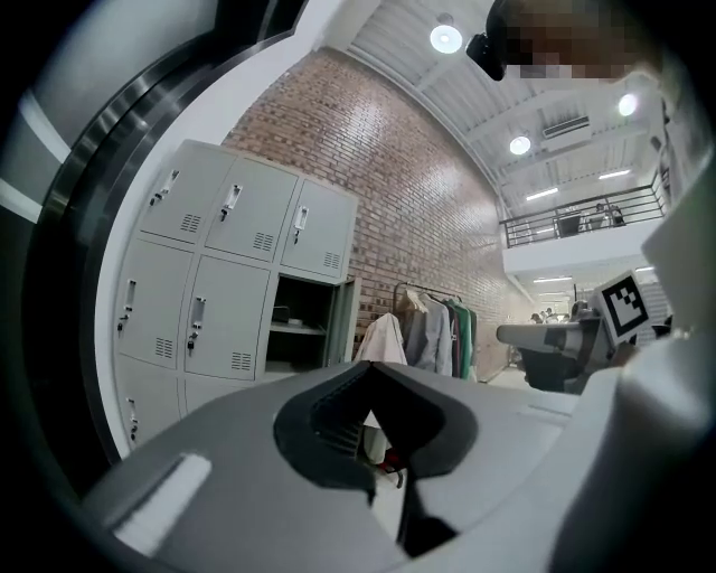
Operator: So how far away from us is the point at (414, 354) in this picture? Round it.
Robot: 1.05 m
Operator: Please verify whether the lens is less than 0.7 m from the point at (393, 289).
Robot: No
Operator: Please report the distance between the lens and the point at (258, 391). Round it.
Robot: 0.06 m
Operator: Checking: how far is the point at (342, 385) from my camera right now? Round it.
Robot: 0.08 m
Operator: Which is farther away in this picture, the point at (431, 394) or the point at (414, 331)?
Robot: The point at (414, 331)
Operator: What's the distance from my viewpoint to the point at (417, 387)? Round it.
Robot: 0.07 m
